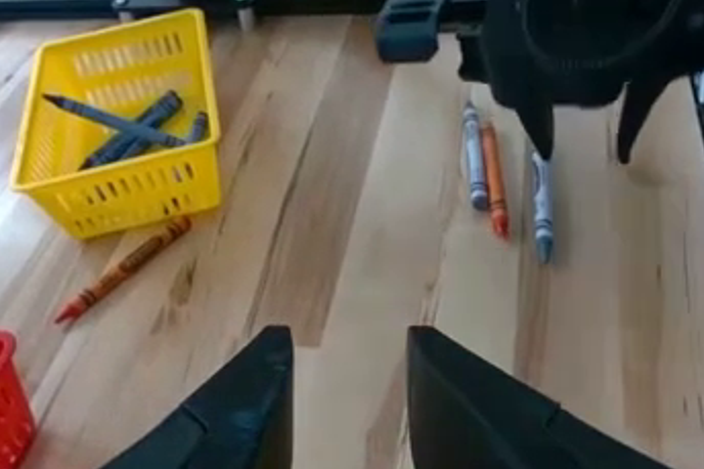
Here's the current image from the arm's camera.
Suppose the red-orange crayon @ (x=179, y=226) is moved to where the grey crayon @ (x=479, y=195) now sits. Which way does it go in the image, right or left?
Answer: right
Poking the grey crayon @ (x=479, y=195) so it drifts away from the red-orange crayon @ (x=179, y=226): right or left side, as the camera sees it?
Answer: left
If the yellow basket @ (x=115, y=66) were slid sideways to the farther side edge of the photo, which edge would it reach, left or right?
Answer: right
